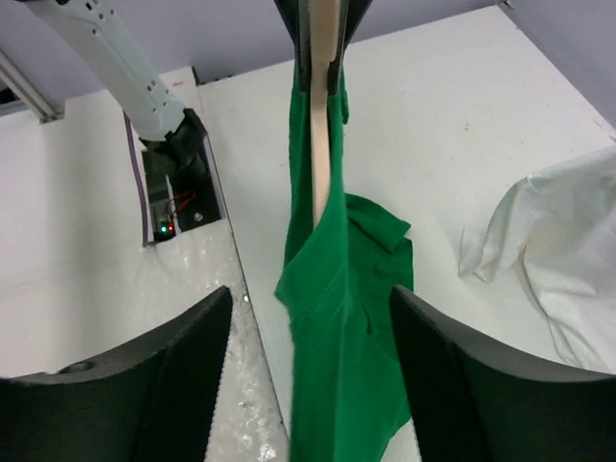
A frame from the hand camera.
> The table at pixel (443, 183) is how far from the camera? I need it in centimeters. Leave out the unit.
64.2
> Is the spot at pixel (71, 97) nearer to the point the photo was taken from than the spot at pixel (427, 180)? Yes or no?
No.
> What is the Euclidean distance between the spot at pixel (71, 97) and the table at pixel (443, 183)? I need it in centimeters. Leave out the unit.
76.1
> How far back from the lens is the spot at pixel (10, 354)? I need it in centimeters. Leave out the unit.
54.8
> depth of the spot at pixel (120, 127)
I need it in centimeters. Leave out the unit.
73.5
